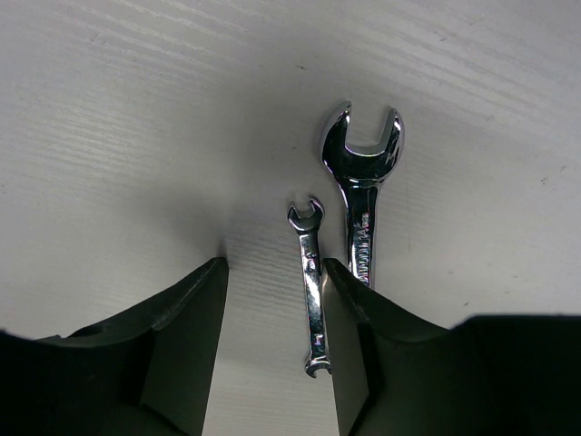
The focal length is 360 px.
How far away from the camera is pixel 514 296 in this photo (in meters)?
0.17

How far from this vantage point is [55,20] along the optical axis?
0.10 meters

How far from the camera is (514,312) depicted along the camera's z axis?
18.0cm

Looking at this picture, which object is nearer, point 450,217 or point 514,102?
point 514,102

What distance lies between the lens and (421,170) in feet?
0.43

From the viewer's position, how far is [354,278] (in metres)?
0.12

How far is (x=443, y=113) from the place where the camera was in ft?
0.40

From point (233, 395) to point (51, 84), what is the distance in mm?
171

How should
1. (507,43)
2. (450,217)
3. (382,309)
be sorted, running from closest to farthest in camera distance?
(382,309), (507,43), (450,217)

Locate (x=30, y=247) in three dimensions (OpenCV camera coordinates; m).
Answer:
(-0.100, 0.009, 0.137)

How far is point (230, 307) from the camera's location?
0.531 feet

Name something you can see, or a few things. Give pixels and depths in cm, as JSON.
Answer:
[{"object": "small wrench", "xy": [311, 282], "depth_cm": 15.5}, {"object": "large wrench", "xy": [361, 181], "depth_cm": 13.0}]

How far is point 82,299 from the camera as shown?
5.99 inches

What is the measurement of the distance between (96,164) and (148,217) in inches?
1.01

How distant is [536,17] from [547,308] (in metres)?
0.14

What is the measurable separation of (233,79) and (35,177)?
0.08 metres

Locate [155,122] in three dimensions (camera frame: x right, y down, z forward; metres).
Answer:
(-0.043, -0.033, 0.115)

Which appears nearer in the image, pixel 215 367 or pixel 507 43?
pixel 507 43
